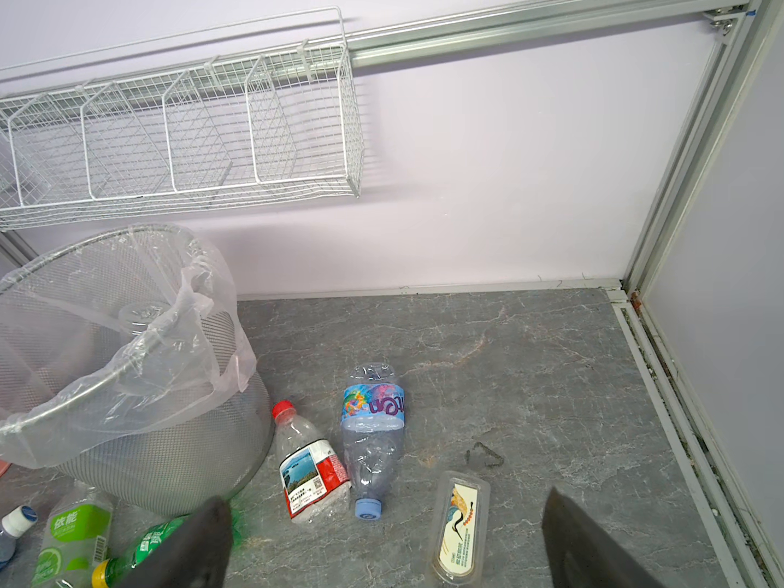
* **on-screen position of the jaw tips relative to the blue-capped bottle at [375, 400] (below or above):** below
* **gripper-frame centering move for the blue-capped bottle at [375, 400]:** left 0.6 inches, then down 9.7 inches
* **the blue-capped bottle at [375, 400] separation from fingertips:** 16.8 inches
